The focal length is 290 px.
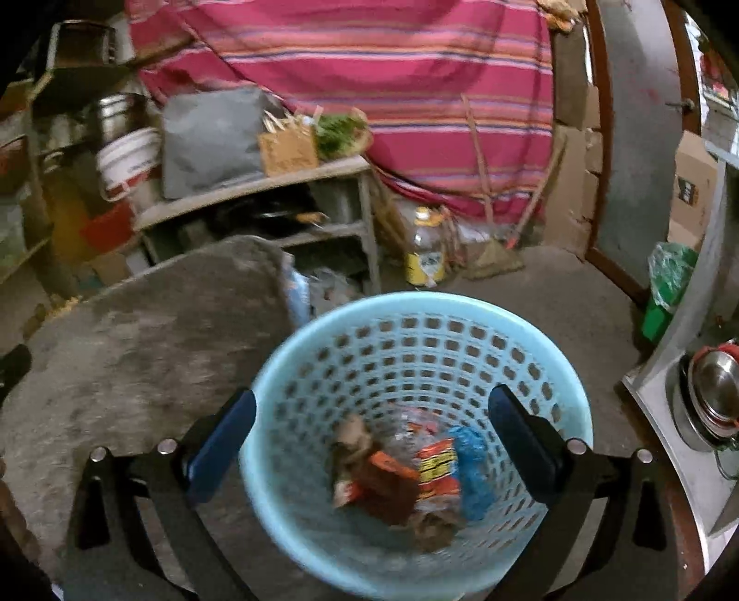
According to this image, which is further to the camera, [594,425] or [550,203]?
[550,203]

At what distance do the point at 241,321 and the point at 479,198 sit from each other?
1206 millimetres

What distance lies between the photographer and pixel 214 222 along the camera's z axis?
2.814 feet

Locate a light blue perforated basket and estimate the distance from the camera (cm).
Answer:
[416,324], 28.2 cm

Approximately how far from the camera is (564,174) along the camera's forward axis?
1108mm

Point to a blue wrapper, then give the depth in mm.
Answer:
(471, 458), 274 mm

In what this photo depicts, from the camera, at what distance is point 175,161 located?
734 mm

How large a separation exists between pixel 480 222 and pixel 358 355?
118.0cm

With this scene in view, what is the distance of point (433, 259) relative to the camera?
3.396ft

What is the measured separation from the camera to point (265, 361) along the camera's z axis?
9.51 inches

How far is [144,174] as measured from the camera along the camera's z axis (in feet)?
2.389

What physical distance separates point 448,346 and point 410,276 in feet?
2.672

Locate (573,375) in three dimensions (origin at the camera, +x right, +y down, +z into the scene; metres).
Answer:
(0.155, 0.054, 0.173)

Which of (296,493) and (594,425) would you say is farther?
(594,425)

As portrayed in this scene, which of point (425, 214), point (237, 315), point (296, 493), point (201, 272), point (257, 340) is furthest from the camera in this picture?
point (425, 214)

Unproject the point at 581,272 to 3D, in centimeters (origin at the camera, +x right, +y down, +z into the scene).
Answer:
(105.2, -15.7, 112.9)

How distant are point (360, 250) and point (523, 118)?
99.4 cm

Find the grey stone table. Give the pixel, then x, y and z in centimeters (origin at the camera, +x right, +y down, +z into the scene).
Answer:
(139, 333), at (-30.8, 3.9, 28.5)

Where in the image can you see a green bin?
(665, 296)

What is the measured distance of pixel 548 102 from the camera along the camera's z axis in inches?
35.54

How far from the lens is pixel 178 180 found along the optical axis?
0.786 meters
